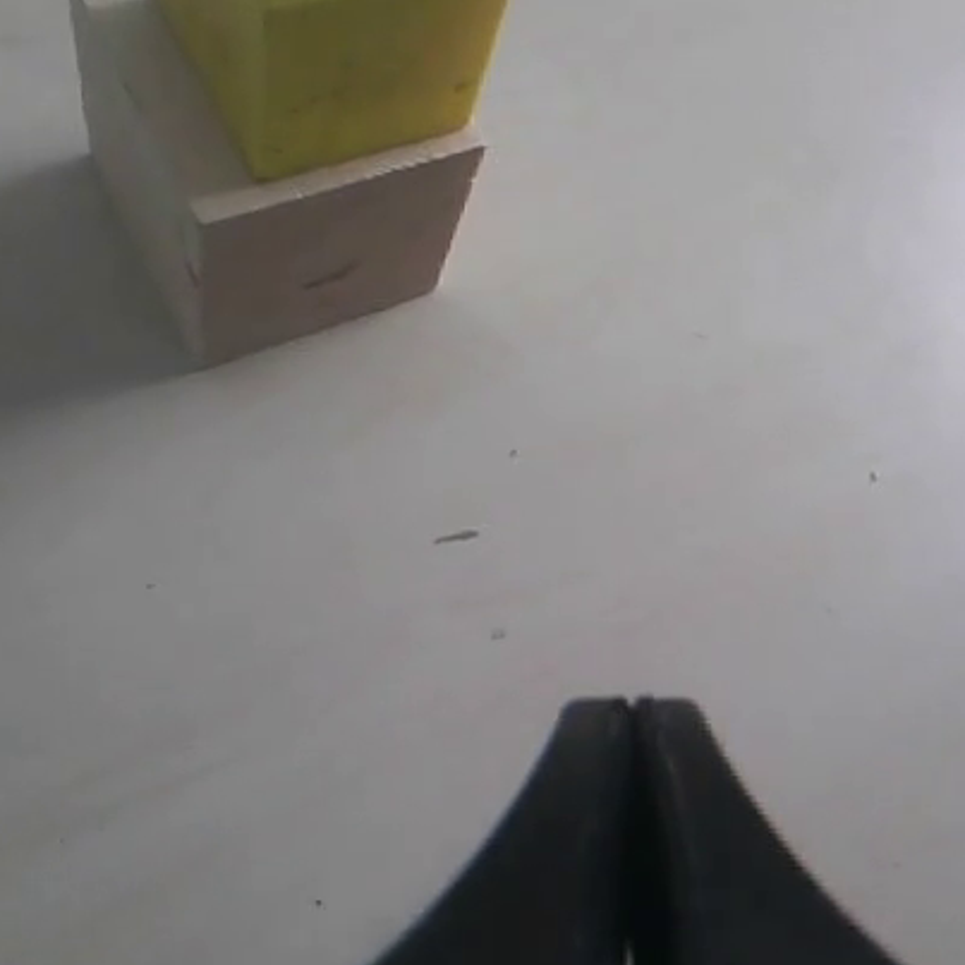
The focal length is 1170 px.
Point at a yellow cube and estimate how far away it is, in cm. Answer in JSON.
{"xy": [355, 61], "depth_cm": 26.9}
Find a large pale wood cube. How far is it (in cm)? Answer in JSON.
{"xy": [259, 264], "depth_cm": 31.5}
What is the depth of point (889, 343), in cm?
44.5
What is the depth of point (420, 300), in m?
0.39
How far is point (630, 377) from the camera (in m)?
0.40
